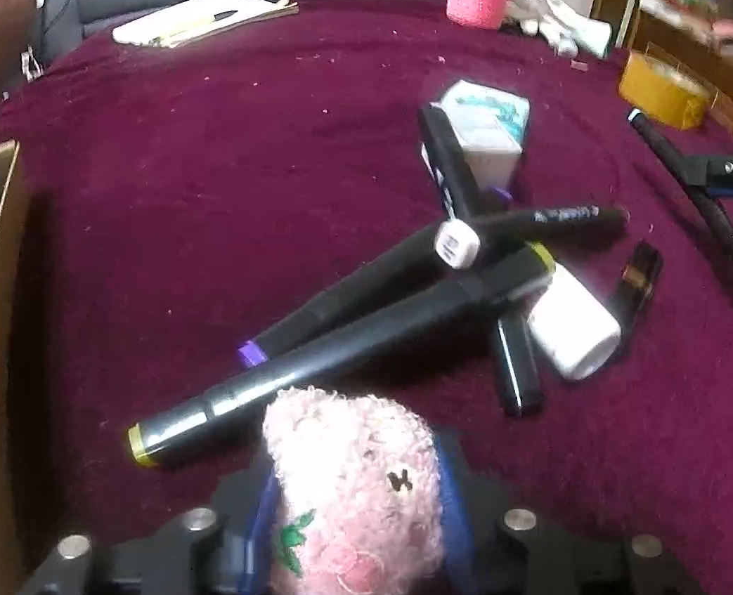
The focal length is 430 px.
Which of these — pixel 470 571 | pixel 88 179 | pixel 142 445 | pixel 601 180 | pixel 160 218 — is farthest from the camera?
pixel 601 180

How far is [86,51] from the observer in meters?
0.392

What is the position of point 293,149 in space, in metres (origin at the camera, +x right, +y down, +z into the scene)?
(-0.041, -0.084, 0.233)

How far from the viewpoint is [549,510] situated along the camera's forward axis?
114mm

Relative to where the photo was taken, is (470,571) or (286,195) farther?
(286,195)

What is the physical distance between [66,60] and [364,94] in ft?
1.300

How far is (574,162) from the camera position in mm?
258

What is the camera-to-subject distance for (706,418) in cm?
13.7

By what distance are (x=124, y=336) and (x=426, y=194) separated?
0.504ft

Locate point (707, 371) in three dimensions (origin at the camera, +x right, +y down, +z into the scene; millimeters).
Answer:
(159, 31, 153)

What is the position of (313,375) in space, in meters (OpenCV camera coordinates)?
(-0.015, 0.022, 0.120)

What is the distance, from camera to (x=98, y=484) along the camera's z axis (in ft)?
0.354

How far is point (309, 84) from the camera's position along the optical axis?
300 mm

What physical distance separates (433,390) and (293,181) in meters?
0.129

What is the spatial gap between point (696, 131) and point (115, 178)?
0.566 m

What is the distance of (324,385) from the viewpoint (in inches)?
4.78

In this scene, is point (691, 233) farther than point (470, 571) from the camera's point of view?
Yes

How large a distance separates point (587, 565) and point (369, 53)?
0.410m

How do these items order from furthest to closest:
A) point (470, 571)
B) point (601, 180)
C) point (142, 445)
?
point (601, 180), point (142, 445), point (470, 571)

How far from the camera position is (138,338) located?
0.477 feet

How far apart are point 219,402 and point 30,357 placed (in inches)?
3.76

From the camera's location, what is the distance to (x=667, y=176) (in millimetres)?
273

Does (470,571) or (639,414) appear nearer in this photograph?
(470,571)
